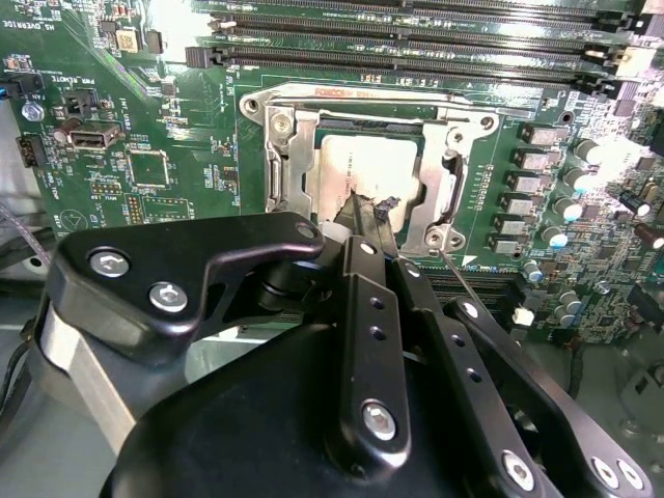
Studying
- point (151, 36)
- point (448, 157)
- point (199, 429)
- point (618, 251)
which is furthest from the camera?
point (618, 251)

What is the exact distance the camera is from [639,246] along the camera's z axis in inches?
7.70

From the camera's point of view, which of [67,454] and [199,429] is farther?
[67,454]

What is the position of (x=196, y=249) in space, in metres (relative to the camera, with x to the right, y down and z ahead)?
(-0.028, 0.001, 0.086)

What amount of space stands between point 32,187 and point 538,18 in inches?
8.98

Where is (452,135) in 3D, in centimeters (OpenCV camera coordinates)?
(4.8, -4.4, 16.1)

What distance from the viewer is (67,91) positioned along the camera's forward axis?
158mm

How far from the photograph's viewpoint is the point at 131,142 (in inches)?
6.66

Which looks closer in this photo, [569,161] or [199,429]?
[199,429]

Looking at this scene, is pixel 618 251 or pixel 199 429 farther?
pixel 618 251

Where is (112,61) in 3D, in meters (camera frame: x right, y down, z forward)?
(-0.082, -0.069, 0.153)

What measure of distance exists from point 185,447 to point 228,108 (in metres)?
0.136

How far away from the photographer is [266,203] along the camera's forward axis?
0.588 feet

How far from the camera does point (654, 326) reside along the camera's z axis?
19.5cm

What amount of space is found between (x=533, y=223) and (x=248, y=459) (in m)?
0.173

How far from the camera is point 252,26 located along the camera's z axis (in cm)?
14.4

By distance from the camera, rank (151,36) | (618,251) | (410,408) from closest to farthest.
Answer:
(410,408)
(151,36)
(618,251)

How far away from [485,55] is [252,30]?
0.085m

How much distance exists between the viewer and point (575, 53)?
0.148 metres

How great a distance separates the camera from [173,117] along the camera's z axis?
0.164 m

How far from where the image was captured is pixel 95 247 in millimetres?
74

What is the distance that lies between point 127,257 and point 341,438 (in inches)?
1.94

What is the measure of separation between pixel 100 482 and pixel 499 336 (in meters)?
0.154
